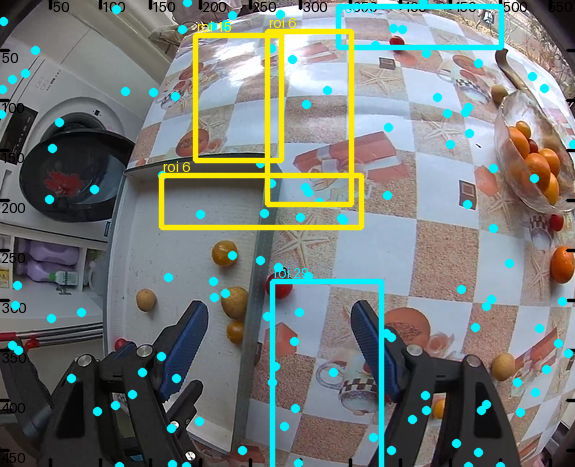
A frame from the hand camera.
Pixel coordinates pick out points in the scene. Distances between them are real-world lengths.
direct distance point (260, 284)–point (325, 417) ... 5.6 in.
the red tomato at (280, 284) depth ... 6.9 in.
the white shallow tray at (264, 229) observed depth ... 7.0 in.
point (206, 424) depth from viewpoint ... 7.1 in.
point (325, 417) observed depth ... 6.3 in.
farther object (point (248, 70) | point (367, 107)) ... Point (248, 70).
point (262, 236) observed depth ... 6.9 in.
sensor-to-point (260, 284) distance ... 7.2 in.
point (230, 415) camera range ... 7.1 in.
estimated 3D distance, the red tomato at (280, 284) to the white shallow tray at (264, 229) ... 1.8 in.
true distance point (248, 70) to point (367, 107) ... 6.8 in.
